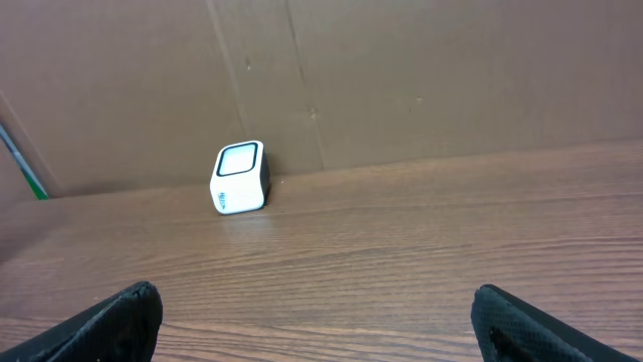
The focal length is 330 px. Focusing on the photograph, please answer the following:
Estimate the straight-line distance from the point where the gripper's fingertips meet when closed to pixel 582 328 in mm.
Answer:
280

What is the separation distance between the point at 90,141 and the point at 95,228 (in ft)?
0.860

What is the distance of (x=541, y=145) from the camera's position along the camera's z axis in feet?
1.810

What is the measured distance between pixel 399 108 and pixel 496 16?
194 millimetres

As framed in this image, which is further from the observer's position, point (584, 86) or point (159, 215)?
point (159, 215)

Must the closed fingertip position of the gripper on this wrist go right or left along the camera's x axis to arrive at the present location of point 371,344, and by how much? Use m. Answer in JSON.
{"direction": "right", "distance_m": 0.047}

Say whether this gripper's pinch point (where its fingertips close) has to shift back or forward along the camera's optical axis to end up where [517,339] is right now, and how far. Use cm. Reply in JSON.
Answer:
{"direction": "back", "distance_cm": 2.1}

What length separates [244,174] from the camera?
0.551 meters

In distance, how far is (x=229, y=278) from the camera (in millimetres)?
411

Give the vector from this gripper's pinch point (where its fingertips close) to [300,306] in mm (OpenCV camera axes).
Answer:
(-18, 98, 249)

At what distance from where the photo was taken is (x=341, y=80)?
578 millimetres

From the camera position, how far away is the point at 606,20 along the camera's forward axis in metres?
0.458

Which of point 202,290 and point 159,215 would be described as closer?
point 202,290

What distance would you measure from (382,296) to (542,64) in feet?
1.445

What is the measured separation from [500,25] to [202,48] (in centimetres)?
50.8

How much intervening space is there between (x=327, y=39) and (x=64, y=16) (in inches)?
21.20

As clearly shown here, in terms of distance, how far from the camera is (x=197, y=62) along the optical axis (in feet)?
2.045

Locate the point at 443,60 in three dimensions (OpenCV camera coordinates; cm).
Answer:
(20.3, -19.3, 52.7)

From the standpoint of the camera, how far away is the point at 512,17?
48.0 centimetres

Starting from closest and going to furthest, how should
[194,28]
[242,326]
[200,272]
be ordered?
[242,326]
[200,272]
[194,28]

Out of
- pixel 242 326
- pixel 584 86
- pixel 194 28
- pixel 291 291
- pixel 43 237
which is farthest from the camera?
pixel 43 237

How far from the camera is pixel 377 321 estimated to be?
30.6 cm

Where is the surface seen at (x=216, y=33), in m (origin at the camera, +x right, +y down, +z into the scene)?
(-0.186, -0.265, 0.590)

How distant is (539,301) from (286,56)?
506mm

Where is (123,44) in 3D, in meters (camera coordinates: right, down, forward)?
(-0.390, -0.269, 0.644)

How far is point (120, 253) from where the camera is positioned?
524mm
